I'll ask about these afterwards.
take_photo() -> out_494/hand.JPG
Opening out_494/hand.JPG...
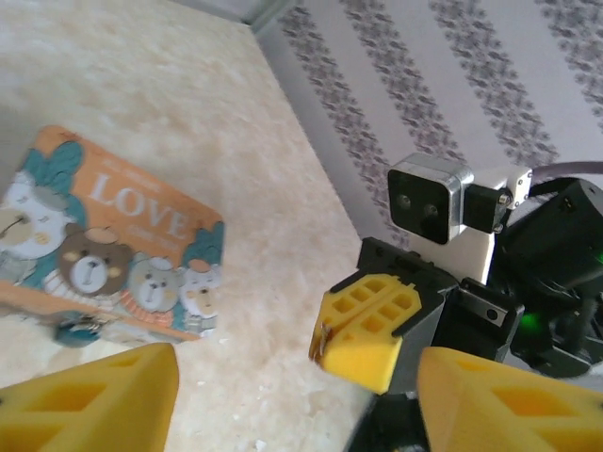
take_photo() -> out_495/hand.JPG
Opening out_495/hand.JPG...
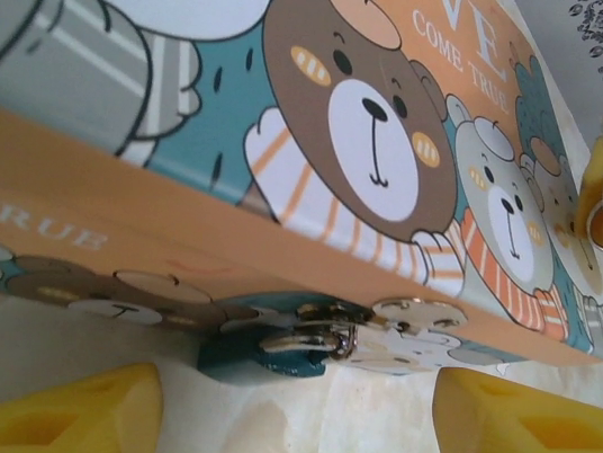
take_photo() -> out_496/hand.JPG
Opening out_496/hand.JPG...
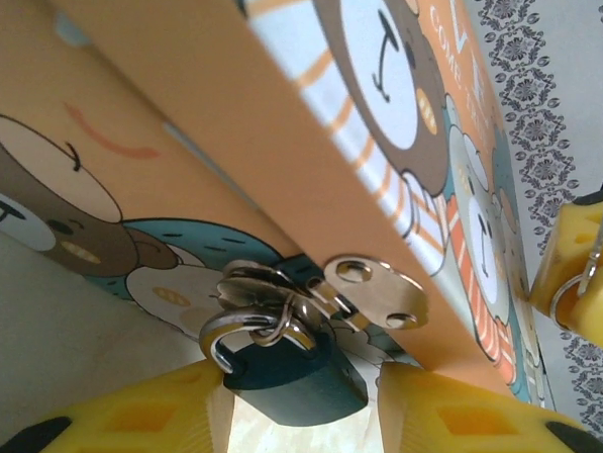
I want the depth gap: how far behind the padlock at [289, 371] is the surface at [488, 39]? about 0.501m
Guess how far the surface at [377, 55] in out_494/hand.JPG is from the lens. about 0.730m
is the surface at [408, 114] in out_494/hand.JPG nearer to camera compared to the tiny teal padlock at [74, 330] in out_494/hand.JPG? no
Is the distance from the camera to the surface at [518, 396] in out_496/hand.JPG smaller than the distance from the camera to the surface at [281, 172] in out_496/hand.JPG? no
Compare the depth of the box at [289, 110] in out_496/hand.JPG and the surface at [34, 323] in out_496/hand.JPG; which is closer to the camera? the box at [289, 110] in out_496/hand.JPG
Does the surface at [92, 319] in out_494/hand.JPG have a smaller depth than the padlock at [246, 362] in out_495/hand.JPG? no
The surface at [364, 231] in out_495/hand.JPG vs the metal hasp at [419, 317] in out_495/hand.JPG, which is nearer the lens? the surface at [364, 231] in out_495/hand.JPG
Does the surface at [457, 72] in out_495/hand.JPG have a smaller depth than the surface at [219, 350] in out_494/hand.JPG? yes
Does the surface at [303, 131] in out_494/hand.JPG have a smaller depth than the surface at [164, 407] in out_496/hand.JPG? no
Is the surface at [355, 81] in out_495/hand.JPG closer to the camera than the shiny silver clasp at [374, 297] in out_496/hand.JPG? no
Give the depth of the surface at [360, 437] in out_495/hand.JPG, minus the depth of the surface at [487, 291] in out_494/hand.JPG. -0.058m
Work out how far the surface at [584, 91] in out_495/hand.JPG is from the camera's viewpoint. about 0.582m
